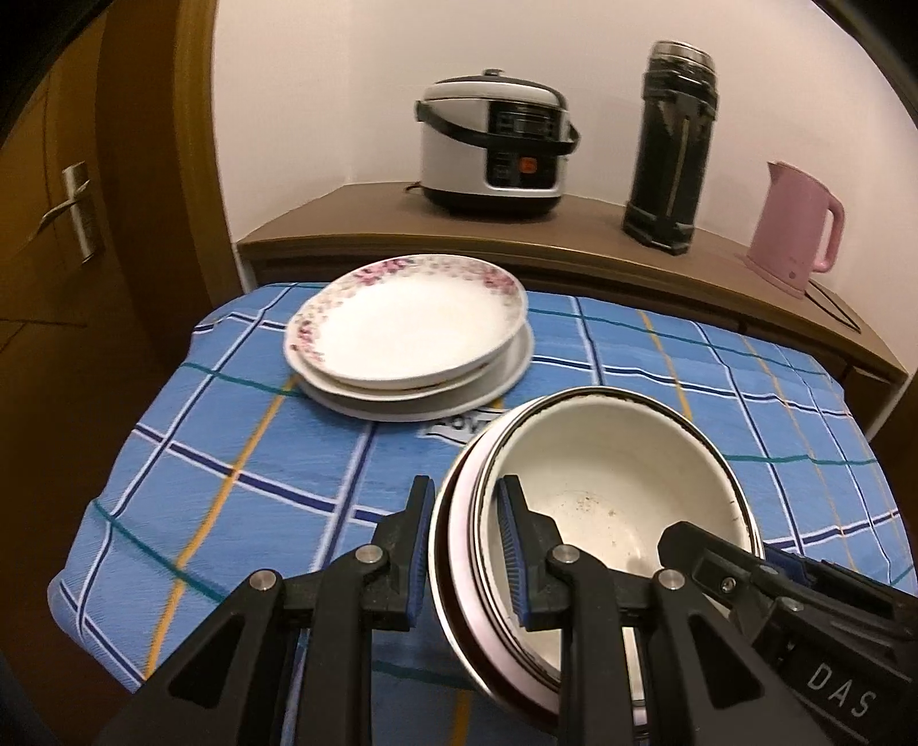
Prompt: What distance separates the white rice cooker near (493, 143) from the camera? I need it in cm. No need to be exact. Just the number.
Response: 34

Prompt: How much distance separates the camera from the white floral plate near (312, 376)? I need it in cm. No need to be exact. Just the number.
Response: 21

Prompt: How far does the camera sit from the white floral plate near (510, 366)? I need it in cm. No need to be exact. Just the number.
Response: 27

